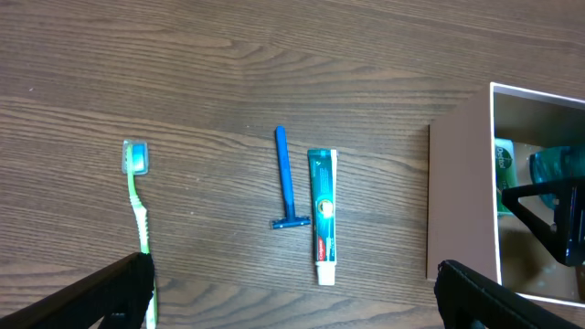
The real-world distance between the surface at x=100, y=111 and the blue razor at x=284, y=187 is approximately 221 mm.
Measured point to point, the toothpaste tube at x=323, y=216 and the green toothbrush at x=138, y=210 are 187 mm apart.
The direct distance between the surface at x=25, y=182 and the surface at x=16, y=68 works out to 134 mm.
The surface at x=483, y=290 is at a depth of 72 mm.
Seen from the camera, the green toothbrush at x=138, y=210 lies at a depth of 298 mm.
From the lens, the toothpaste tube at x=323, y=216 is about 308 mm away.
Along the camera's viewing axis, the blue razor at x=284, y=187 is 318 mm out.
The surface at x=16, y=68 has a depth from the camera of 327 mm.
